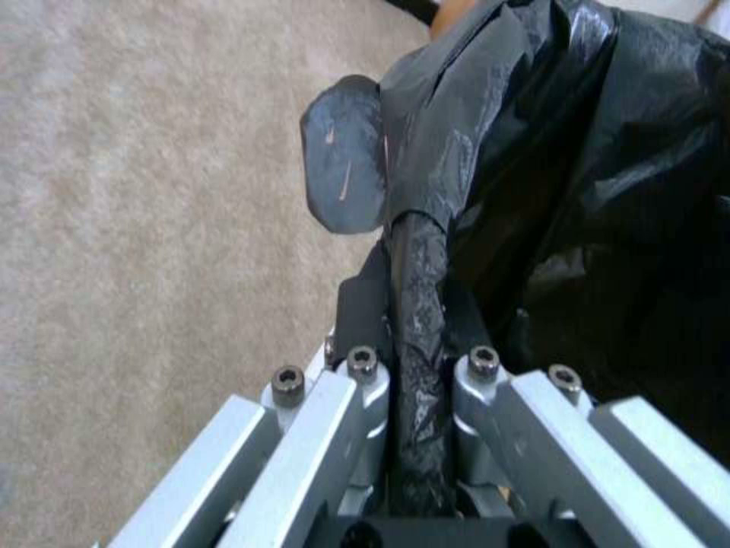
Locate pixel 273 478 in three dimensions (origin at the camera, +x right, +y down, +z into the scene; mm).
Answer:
(-16, 26, 62)

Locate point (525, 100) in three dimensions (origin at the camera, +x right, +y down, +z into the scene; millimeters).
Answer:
(60, -49, 139)

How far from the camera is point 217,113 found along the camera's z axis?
62.0 cm

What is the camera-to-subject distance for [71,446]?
375mm

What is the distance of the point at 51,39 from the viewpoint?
0.540 meters

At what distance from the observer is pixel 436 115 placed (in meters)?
0.115

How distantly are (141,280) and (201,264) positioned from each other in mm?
75

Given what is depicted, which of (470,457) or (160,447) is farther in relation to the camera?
(160,447)

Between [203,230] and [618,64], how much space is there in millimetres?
507

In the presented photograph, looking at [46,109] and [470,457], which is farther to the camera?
[46,109]

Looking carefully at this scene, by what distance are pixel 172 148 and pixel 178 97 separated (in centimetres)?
8.5

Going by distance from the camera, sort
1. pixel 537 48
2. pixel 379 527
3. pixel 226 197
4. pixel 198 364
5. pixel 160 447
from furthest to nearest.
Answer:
pixel 226 197 > pixel 198 364 > pixel 160 447 > pixel 537 48 > pixel 379 527

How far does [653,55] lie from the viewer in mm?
151

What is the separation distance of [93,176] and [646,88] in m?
0.591

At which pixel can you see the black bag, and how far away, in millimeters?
[417,305], 95 millimeters

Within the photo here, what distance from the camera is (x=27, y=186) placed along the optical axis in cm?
45.2

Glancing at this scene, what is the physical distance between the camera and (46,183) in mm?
461

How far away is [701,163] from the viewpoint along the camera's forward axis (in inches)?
6.30
